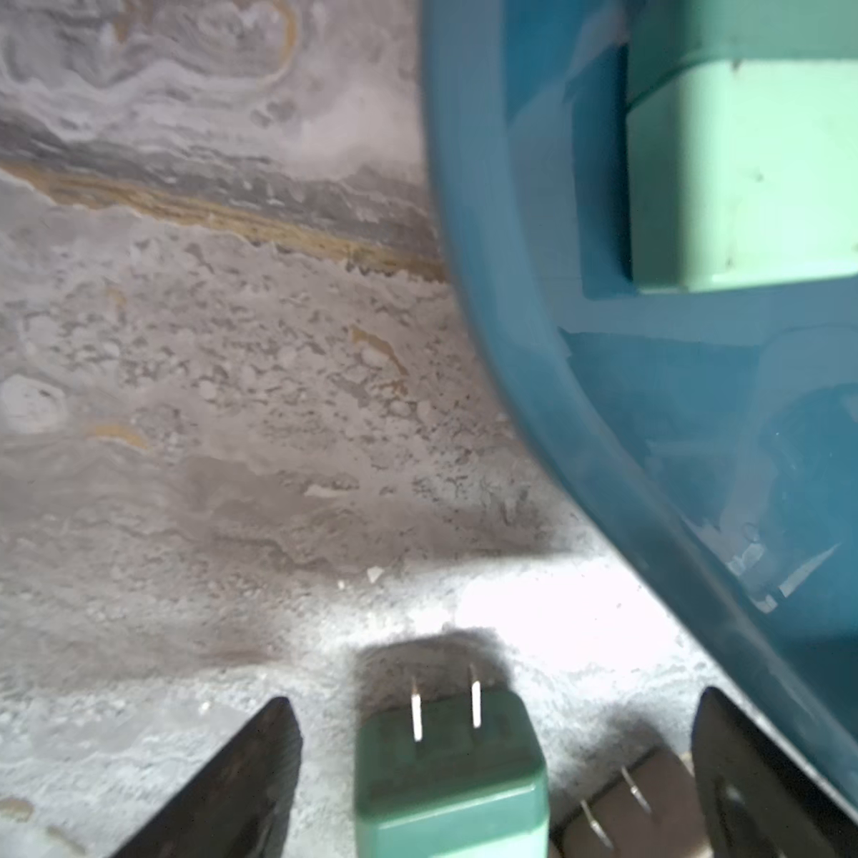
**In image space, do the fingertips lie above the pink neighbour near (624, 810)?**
Yes

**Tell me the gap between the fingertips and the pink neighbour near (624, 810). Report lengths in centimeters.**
About 7.0 centimeters

